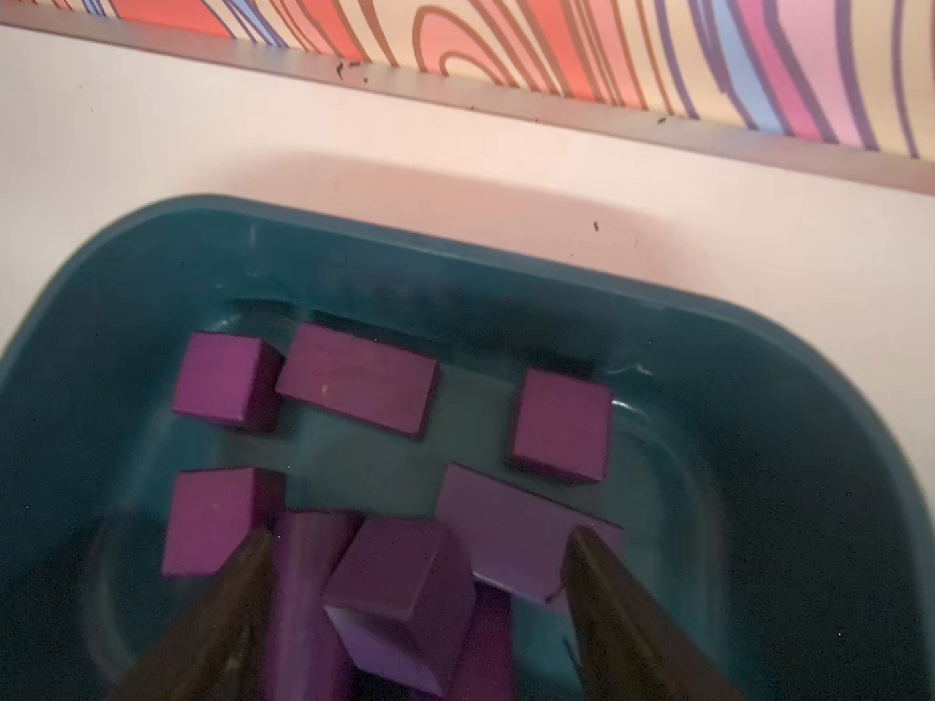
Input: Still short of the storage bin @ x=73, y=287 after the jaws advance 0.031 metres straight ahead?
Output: Yep.
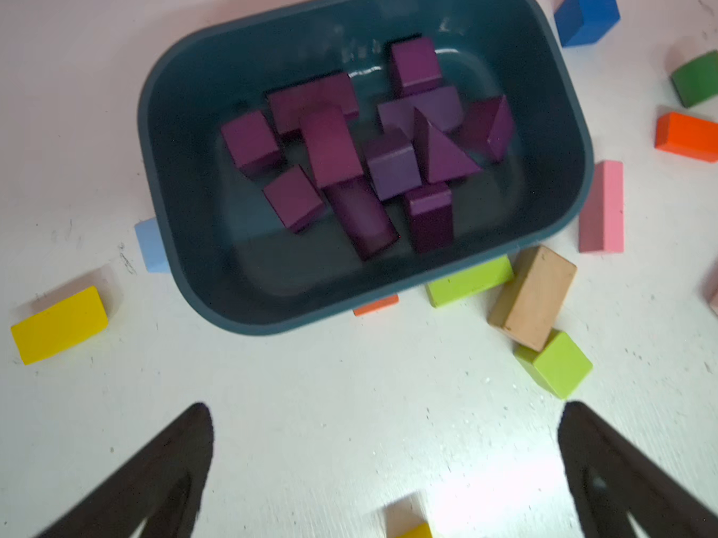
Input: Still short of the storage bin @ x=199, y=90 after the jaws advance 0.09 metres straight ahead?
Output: Yep.
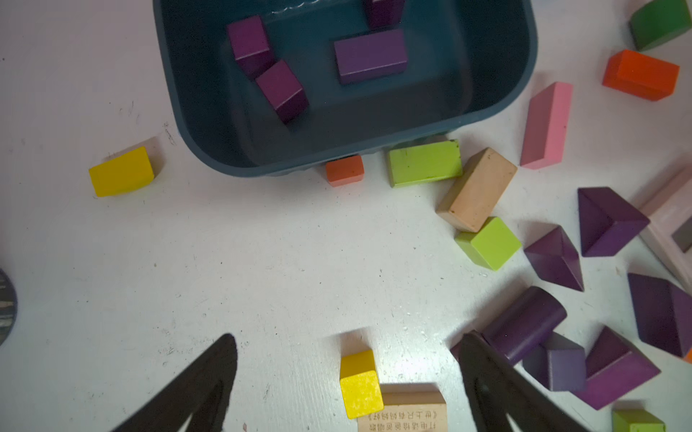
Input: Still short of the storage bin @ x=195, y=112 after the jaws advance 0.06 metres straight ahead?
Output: Yep.
